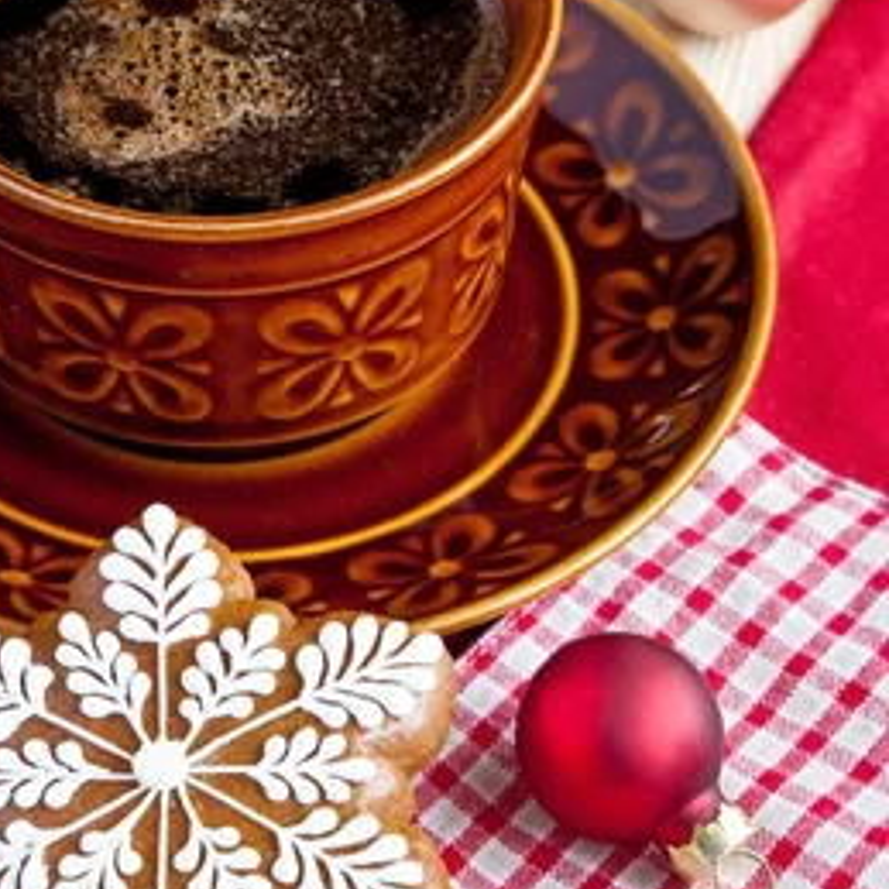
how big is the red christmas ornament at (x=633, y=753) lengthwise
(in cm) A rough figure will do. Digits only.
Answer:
4
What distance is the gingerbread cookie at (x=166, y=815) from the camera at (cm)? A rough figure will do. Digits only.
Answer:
52
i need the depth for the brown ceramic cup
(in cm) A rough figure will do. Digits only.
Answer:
54
